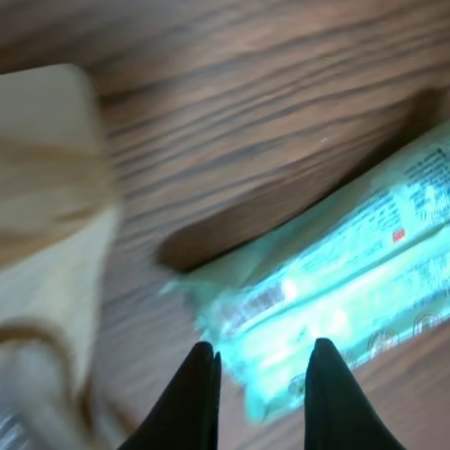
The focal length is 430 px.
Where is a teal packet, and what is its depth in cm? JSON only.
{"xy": [390, 256], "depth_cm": 16.1}
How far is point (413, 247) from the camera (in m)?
0.161
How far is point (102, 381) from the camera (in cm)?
16.8
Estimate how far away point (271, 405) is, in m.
0.178
